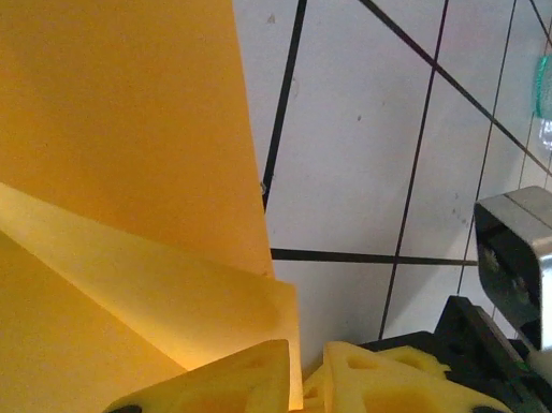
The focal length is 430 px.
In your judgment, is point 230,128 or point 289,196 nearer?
point 230,128

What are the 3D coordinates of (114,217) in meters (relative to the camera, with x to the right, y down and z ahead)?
(-0.040, 0.003, 0.107)

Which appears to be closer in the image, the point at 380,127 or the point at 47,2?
the point at 47,2

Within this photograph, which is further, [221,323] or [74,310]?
[221,323]

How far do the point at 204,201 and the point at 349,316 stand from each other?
3.85 inches

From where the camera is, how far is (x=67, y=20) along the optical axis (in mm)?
94

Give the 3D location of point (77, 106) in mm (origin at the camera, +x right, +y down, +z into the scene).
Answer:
(-45, -23, 98)

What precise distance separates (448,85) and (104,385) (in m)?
0.21

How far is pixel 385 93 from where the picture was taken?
18.1 centimetres

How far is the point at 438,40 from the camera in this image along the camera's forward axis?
208 millimetres

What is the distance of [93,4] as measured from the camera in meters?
0.10

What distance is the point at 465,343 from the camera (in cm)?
17.1

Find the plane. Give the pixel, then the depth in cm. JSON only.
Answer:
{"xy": [97, 107], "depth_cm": 10.1}

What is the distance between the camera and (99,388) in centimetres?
10.7

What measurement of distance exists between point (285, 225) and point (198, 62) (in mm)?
61

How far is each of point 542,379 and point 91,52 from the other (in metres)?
0.18

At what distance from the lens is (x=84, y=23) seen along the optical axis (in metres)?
0.10

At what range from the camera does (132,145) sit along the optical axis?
0.11m
